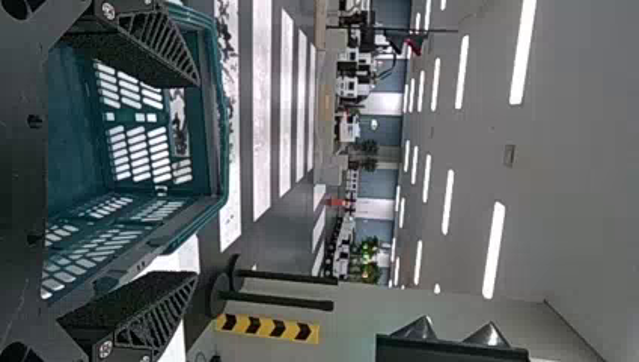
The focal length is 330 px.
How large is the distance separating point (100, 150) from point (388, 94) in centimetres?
1346.6

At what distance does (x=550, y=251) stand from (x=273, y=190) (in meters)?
2.763

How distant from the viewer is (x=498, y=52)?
168.84 inches

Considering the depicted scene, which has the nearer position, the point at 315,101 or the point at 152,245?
the point at 152,245

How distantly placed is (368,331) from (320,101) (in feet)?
16.602

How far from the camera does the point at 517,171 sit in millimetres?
3522

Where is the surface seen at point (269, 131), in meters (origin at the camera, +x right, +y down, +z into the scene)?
(-0.537, -0.505, 3.475)

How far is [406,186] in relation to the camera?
456.05 inches

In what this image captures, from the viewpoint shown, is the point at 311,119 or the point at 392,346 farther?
the point at 311,119

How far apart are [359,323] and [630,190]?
198.2cm

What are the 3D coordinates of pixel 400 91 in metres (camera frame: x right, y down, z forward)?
(3.188, -3.504, 12.950)

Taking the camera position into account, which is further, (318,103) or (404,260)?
(404,260)

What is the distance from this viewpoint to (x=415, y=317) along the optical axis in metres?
2.578

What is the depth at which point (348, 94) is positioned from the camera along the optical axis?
8.820 meters

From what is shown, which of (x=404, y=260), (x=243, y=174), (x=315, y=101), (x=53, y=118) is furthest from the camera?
(x=404, y=260)

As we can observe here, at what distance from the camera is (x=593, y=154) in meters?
2.369

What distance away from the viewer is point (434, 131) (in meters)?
7.850

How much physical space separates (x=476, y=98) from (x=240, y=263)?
13.953ft

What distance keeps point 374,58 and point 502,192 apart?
23.252ft

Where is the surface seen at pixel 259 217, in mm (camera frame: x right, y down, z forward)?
(-621, 400, 3404)

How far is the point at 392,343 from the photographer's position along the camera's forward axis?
5.252 ft

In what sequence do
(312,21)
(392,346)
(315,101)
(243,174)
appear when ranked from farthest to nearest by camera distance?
(315,101) > (312,21) > (243,174) > (392,346)

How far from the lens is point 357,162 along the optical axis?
1357.3 centimetres
